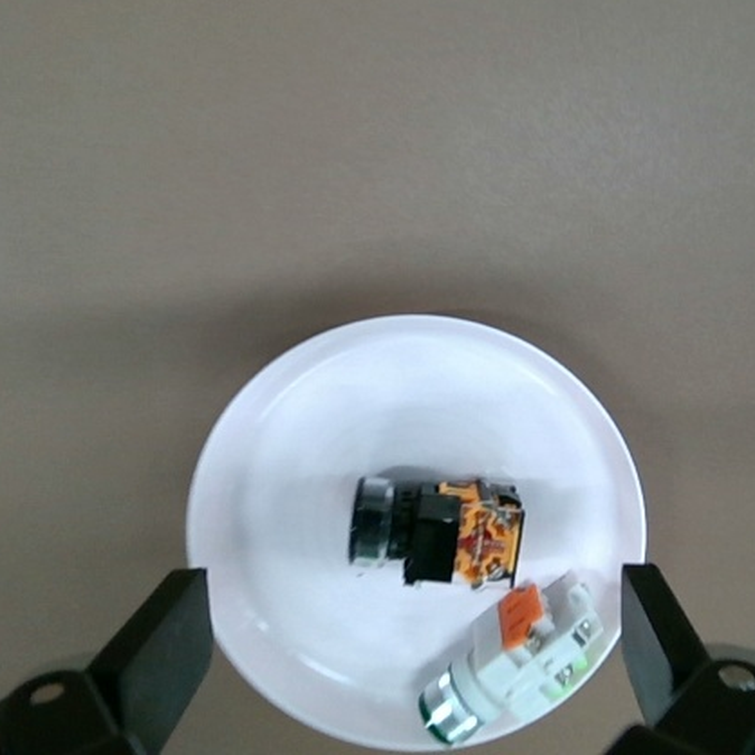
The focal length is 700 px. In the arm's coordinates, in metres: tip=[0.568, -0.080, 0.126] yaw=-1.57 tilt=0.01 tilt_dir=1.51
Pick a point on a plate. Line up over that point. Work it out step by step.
Plate: pixel (434, 398)
Where the gripper would land: (436, 428)
Error right in the picture ≈ 0.000 m
Error up in the picture ≈ 0.013 m
Picture right, in the arm's axes = (cos(yaw), sin(yaw)) = (cos(-1.57), sin(-1.57)) = (0.001, -1.000)
Picture up, in the arm's axes = (-sin(yaw), cos(yaw)) = (1.000, 0.001)
Move = error right · picture right + error up · picture up = 0.000 · (0.001, -1.000) + 0.013 · (1.000, 0.001) = (0.013, 0.000) m
Goal = tip + move = (0.568, -0.080) + (0.013, 0.000) = (0.581, -0.080) m
Length of the move = √(0.013² + 0.000²) = 0.013 m
Lined up already (within 0.02 m)? 0.013 < 0.02, so yes
